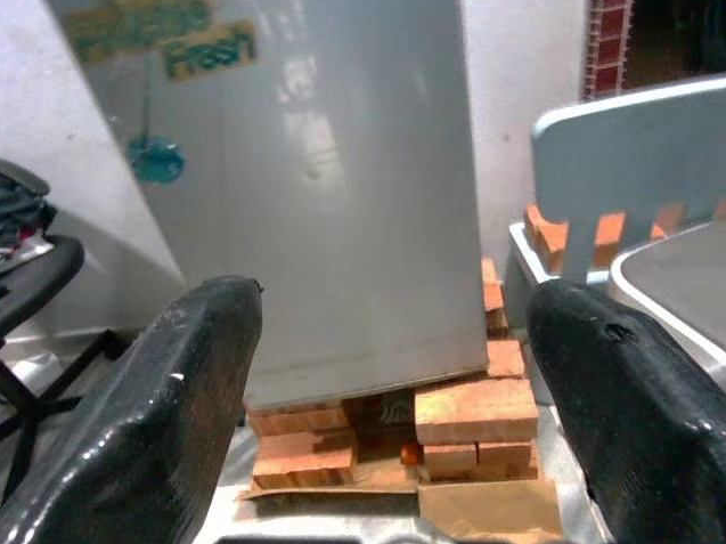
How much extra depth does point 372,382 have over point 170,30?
The gap is 13.1 inches.
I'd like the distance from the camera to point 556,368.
It's roughly 3.6 inches from the lens.
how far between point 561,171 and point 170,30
Roughly 20.8 inches in a straight line.
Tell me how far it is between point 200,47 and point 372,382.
The distance is about 23.4 inches.
